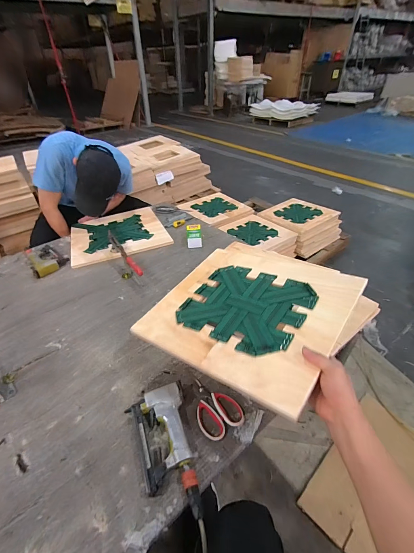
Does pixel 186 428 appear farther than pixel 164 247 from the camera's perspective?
No

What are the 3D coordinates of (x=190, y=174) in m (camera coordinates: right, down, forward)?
(-0.158, -0.931, 2.495)

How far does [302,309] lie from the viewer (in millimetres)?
618

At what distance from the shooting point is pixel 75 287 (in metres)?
1.01

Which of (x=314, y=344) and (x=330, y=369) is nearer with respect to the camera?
(x=330, y=369)

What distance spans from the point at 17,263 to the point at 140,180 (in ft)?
4.46

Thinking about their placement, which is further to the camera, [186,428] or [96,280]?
[96,280]

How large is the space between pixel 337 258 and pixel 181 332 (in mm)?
1652

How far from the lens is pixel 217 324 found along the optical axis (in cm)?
61.9

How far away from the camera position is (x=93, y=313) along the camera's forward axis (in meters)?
0.90

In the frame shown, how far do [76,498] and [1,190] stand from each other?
6.388 feet

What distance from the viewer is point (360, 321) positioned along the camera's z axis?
817 millimetres

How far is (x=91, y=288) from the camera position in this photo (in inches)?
39.32

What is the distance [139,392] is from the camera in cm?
67.1

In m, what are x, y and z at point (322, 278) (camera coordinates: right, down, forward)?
(0.290, 0.006, 0.693)

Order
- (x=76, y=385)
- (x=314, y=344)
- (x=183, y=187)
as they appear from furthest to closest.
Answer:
1. (x=183, y=187)
2. (x=76, y=385)
3. (x=314, y=344)

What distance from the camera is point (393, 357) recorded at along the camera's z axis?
53.15 inches

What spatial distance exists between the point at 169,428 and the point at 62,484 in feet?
0.75

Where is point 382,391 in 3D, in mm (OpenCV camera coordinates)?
(779, 509, 1218)

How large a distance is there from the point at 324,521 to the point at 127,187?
1636 mm

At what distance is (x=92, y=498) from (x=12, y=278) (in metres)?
0.89

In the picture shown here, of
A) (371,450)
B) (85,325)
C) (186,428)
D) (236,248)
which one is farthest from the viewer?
(236,248)

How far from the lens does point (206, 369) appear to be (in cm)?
53.3
